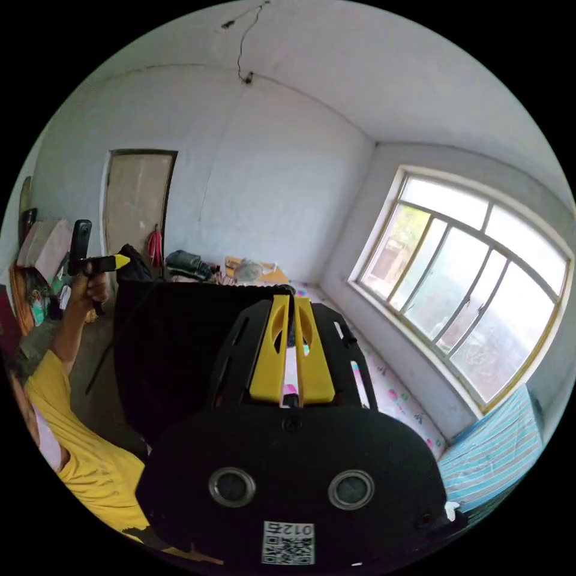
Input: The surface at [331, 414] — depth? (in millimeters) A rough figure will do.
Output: About 47 mm.
